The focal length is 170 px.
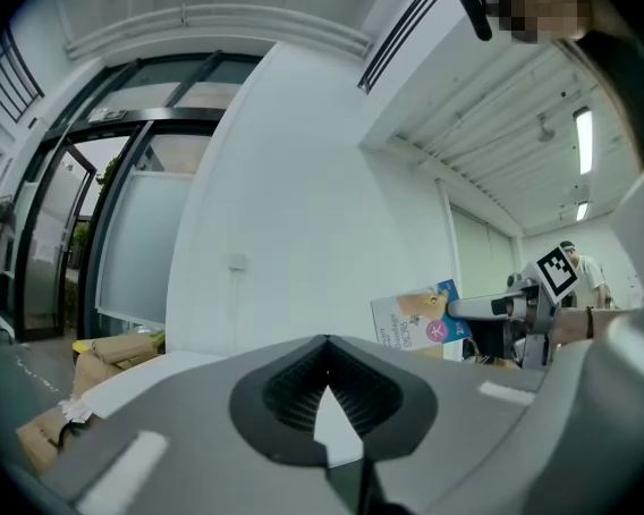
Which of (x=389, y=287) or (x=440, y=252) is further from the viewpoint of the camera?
(x=440, y=252)

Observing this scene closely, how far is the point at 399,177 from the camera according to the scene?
152.5 cm

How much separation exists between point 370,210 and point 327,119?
3.332 ft

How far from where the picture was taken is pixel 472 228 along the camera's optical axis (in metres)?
2.236

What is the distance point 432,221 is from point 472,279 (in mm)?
1290

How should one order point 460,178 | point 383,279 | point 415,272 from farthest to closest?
point 460,178, point 415,272, point 383,279

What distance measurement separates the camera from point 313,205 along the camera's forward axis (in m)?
1.131

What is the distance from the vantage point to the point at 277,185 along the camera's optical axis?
3.517 feet

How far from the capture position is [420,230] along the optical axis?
1458 mm

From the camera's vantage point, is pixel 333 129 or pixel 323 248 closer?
pixel 323 248

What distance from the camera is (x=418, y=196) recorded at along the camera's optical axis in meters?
1.571

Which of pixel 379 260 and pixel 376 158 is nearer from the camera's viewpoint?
pixel 379 260

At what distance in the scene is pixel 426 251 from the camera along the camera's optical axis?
1439 mm

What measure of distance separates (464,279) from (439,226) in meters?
0.966

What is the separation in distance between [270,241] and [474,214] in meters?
3.299

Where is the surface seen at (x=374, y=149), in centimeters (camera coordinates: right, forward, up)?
(51.6, 146.0, 106.3)

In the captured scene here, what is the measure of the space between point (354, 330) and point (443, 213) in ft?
5.482

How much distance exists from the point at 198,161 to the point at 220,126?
48.0 cm

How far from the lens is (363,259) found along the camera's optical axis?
3.865 ft

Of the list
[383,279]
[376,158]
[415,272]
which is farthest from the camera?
[376,158]

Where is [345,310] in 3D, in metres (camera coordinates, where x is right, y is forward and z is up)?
(0.147, 1.062, -0.337)

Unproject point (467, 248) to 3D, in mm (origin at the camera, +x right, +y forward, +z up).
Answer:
(2145, 2064, 108)

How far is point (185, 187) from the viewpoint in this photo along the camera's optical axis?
3.775ft
